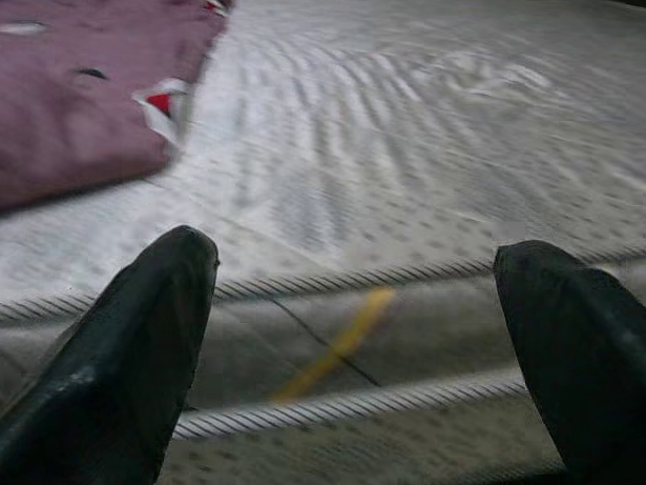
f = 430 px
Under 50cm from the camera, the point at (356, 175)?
yes

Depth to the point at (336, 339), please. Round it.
approx. 24cm

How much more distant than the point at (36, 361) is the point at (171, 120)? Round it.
approx. 17cm

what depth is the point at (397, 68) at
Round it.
approx. 63cm

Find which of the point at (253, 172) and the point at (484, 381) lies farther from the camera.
the point at (253, 172)

